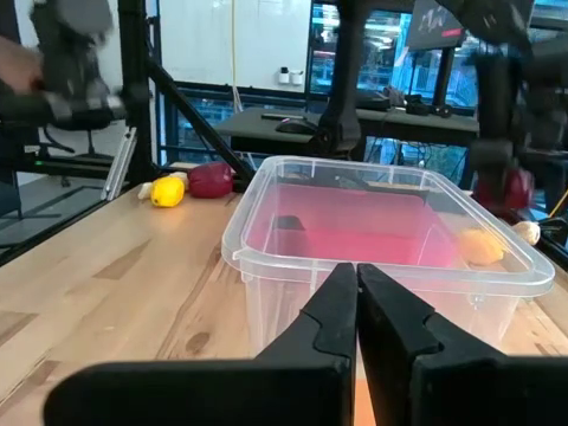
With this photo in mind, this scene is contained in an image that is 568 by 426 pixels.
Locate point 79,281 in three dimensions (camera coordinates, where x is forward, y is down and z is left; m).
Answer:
(0.442, 0.074, 0.221)

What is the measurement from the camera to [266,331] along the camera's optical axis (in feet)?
0.704

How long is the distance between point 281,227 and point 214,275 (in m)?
0.102

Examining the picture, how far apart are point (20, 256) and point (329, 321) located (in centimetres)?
52.5

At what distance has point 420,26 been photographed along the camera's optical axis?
1262 millimetres

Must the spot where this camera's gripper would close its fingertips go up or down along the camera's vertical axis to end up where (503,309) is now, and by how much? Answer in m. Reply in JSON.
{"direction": "down", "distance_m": 0.033}

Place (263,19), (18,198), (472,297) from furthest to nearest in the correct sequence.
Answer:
(263,19), (18,198), (472,297)

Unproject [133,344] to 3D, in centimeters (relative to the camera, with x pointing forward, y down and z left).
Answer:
(34.8, 11.5, 13.0)

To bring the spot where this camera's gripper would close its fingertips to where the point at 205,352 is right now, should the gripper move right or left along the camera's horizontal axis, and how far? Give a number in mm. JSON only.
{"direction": "left", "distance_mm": 90}

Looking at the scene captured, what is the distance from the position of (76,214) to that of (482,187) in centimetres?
61.0

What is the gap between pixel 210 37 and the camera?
3.174m

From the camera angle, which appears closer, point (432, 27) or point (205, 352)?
point (205, 352)

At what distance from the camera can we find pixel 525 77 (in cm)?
47.6

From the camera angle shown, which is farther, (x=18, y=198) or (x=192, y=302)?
(x=18, y=198)

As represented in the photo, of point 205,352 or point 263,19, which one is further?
point 263,19

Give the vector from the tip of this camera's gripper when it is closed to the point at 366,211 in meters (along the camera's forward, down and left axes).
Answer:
(0.318, -0.021, -0.071)

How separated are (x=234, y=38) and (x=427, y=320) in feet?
11.272

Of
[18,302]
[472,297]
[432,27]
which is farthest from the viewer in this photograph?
[432,27]

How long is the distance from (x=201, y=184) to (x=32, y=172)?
37.9 cm

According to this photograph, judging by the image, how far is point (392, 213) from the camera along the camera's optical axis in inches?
16.61

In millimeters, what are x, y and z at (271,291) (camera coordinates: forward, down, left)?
(197, 40, 6)

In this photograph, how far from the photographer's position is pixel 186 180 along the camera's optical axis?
2.456 ft

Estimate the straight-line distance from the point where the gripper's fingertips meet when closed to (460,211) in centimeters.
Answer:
24.1

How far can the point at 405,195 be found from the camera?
413 mm

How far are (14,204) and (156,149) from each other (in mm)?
972

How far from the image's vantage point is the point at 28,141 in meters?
0.819

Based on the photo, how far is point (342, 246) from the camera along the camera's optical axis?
435mm
